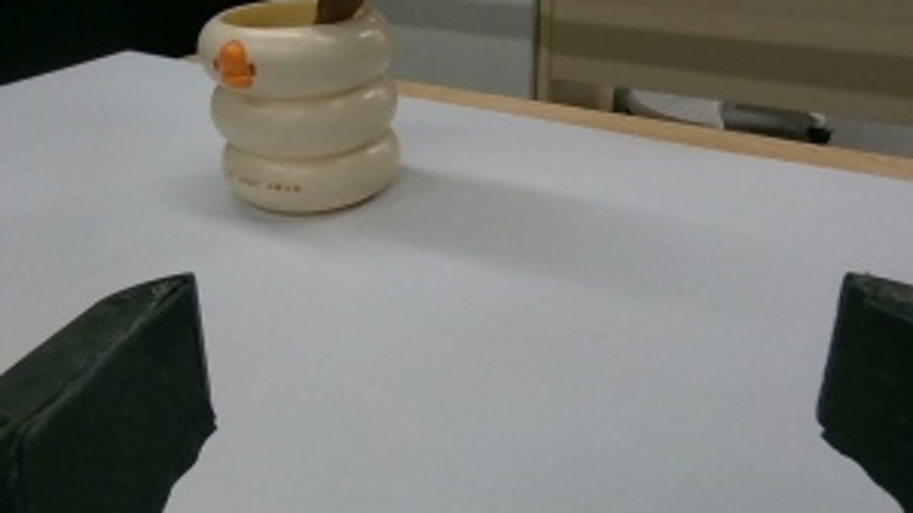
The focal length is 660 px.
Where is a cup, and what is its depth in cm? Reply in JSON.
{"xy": [303, 96], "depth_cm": 33.1}
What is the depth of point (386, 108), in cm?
36.2
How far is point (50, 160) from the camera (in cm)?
44.7
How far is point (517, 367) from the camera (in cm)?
25.6
